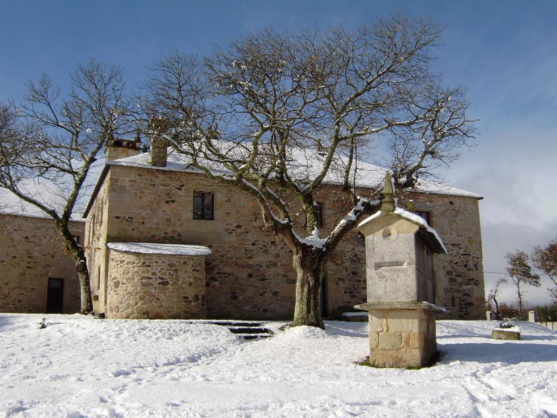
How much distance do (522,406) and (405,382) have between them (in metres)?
1.53

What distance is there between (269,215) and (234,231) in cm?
438

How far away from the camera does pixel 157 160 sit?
1638cm

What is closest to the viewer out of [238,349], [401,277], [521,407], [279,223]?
[521,407]

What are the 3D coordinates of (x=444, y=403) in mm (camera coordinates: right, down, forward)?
(1828, 2134, 5875)

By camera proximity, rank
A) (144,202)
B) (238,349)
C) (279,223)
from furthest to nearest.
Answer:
(144,202)
(279,223)
(238,349)

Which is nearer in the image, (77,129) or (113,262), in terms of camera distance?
(113,262)

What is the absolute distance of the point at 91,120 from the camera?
17.6 meters

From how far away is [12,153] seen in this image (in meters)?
16.9

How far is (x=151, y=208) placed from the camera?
16047 mm

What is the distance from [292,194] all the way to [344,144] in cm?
324

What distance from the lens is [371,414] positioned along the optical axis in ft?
17.7

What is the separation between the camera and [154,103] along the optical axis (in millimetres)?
13609

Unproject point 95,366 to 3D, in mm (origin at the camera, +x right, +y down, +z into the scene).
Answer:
(-2817, 2423, 8250)

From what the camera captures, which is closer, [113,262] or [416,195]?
[113,262]

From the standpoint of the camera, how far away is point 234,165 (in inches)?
517

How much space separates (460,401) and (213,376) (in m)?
3.36

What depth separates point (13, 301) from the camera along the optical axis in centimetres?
2111

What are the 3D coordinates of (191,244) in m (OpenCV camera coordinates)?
(-2.59, 1.07, 15.98)

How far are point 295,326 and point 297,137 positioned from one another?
16.4 feet

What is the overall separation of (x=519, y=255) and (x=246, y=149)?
2450cm

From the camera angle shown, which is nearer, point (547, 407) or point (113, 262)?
point (547, 407)

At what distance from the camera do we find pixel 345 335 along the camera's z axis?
12312mm
